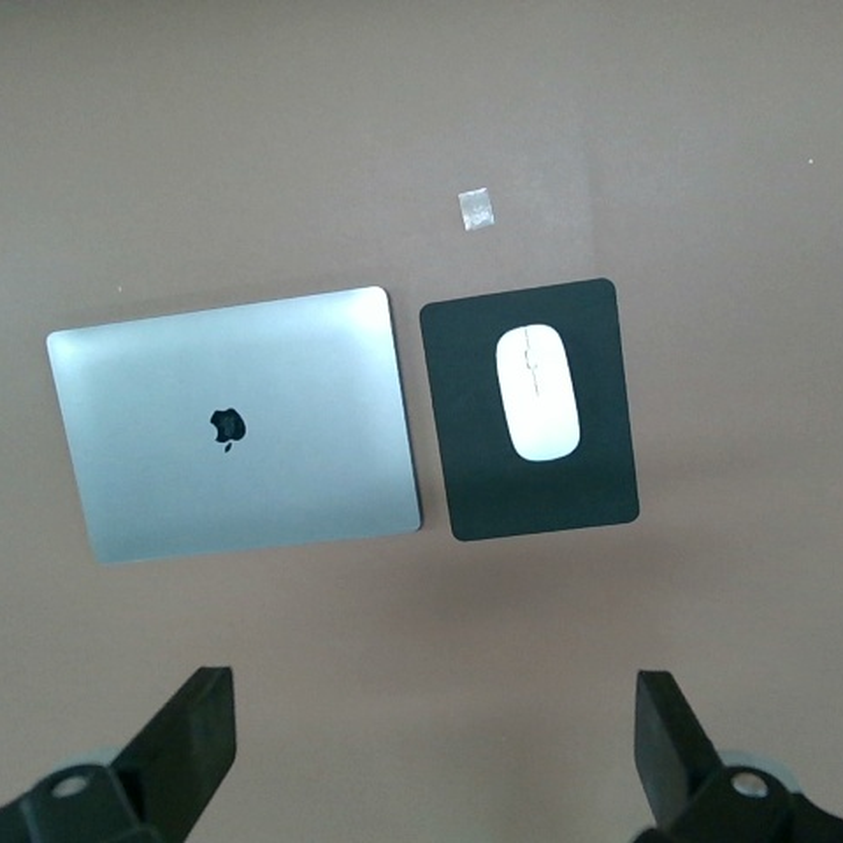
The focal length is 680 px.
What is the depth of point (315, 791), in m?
0.652
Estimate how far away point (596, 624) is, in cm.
60.5
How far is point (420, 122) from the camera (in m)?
0.550
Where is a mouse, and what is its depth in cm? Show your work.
Location: (538, 392)
Endpoints: (525, 327), (550, 458)
Size in the image = √((550 - 525)² + (458 - 327)²) = 133 px
Real size ≈ 11.3 cm
Distance from the camera = focal length · real size / size in the image = 680 · 11.3 / 133 = 57.8 cm
